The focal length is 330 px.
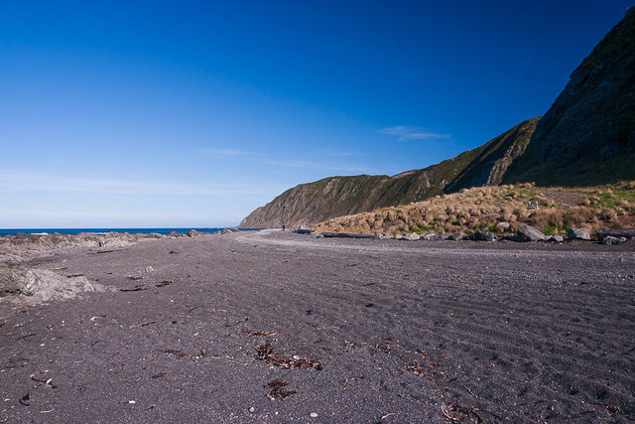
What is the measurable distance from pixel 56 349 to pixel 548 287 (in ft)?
28.0

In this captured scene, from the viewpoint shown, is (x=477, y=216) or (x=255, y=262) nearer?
(x=255, y=262)

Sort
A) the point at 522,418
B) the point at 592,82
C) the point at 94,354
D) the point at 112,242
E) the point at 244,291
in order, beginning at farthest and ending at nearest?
the point at 592,82
the point at 112,242
the point at 244,291
the point at 94,354
the point at 522,418

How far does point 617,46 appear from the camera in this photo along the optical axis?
39406 millimetres

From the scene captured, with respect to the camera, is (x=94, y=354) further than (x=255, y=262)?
No

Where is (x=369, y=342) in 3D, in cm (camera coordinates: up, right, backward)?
(-179, 72, -453)

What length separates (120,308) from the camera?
22.2 ft

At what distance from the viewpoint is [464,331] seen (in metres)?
4.64

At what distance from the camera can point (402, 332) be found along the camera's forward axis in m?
4.80

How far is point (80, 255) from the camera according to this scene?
19.3 metres

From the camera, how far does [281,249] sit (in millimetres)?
17266

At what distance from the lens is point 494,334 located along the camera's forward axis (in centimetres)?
446

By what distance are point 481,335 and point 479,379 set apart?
47.5 inches

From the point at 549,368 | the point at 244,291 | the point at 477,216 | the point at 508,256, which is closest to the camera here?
the point at 549,368

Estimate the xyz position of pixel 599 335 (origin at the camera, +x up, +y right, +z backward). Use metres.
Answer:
(-1.56, 3.57, -4.16)

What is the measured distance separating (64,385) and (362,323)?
3872 millimetres

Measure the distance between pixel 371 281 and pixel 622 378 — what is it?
209 inches

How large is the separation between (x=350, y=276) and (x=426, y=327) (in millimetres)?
4179

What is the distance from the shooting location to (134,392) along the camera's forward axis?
3.34 m

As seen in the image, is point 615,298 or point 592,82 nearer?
point 615,298

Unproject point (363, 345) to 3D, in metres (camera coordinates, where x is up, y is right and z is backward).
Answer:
(-1.80, 0.62, -4.45)

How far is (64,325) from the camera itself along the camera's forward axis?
5648mm

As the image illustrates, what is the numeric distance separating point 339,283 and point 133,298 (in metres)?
4.89
